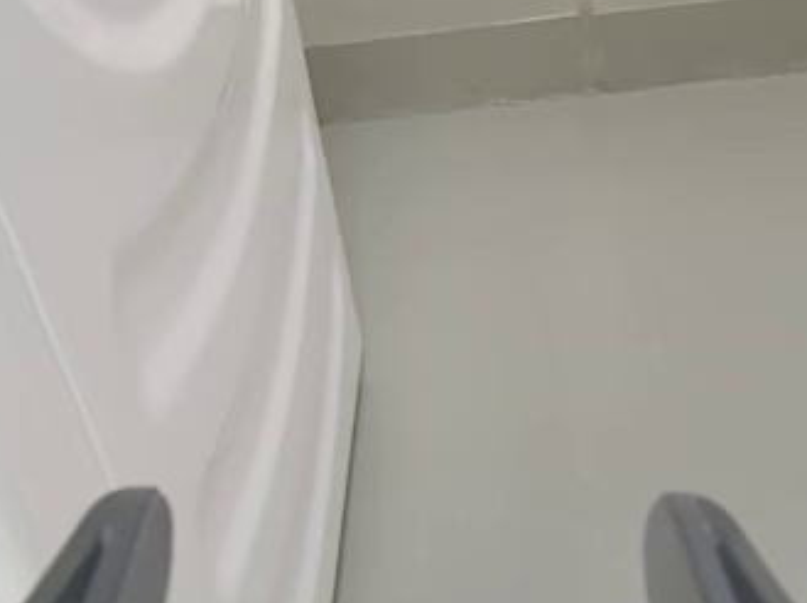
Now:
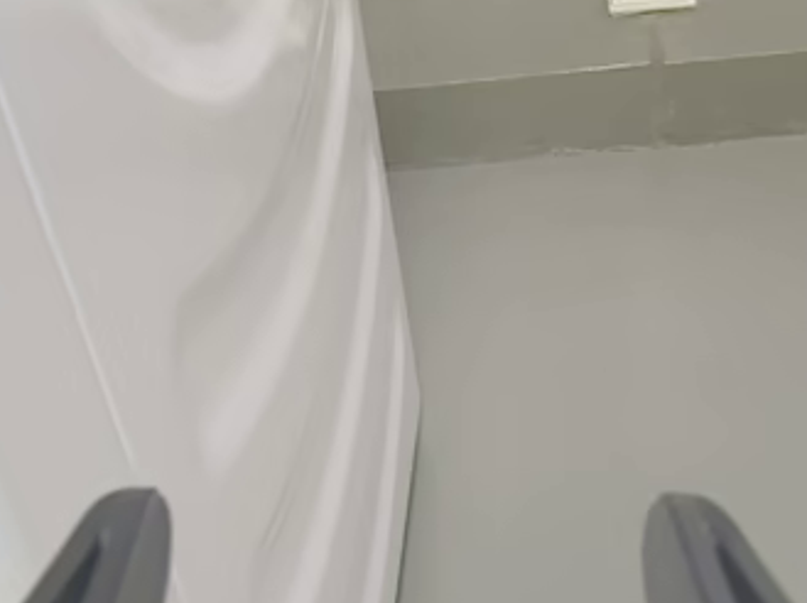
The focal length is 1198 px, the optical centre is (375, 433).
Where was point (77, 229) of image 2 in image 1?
[21, 194]
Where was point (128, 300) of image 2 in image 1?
[71, 255]
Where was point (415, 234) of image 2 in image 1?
[359, 185]
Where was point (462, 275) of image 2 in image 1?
[404, 225]
